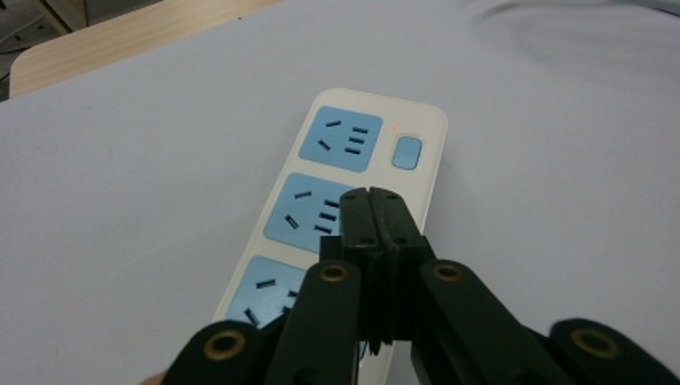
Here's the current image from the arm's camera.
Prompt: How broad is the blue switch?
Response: About 12 mm.

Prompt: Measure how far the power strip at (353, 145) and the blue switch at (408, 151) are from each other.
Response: About 26 mm.

